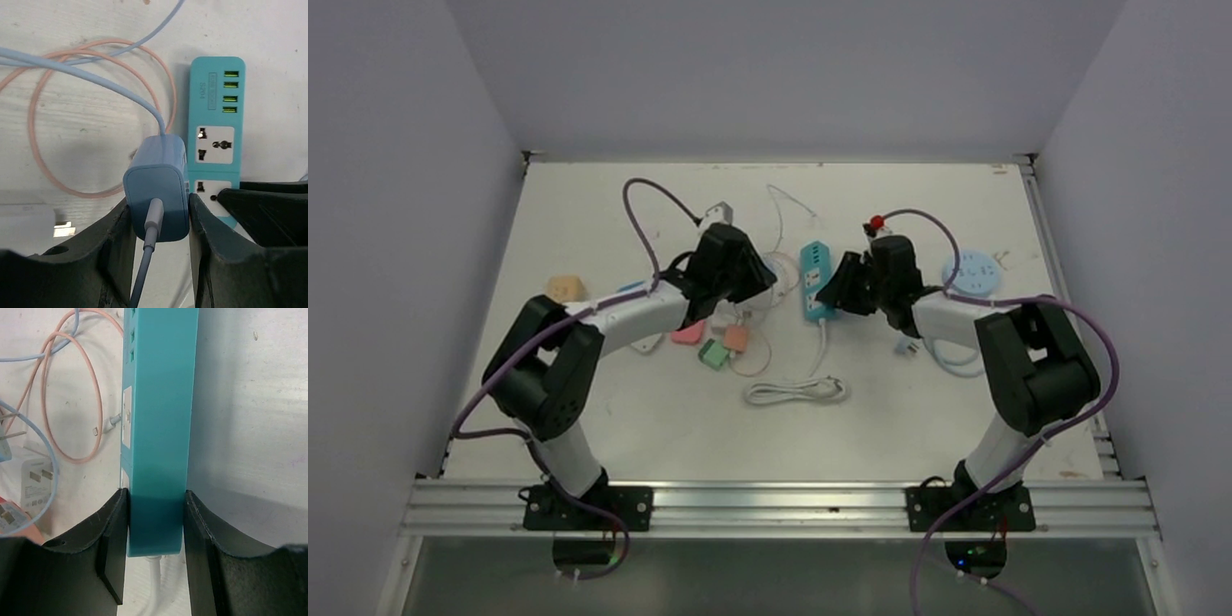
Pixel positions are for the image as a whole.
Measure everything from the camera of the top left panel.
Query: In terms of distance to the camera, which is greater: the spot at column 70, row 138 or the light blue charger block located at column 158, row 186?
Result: the spot at column 70, row 138
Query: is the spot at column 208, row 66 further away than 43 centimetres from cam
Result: no
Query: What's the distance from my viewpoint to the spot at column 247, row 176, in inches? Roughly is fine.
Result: 12 inches
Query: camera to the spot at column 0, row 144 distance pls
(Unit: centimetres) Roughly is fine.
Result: 17 centimetres
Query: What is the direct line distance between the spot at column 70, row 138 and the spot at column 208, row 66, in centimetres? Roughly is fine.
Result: 13 centimetres
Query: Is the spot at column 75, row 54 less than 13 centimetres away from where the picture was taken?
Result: no
